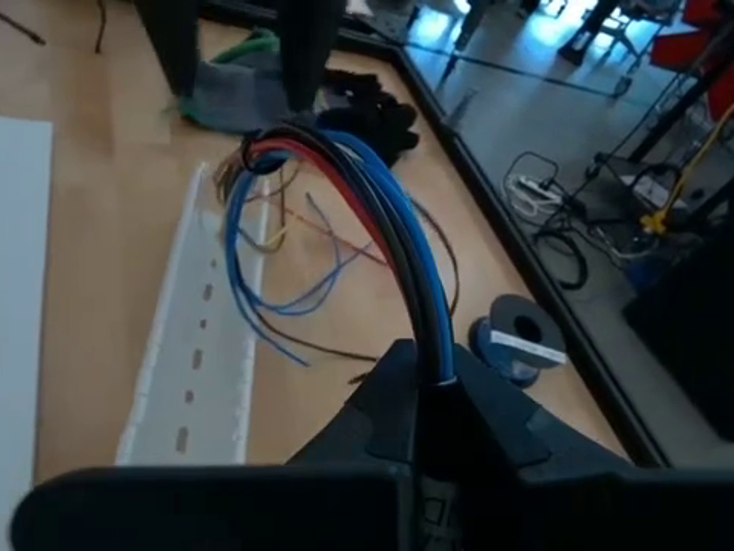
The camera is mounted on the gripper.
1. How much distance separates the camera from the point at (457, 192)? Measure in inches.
21.3 in
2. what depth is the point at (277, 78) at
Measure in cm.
49.1 cm
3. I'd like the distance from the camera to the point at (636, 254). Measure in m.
2.235 m
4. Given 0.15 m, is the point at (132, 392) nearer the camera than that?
no
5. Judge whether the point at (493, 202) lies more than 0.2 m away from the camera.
yes
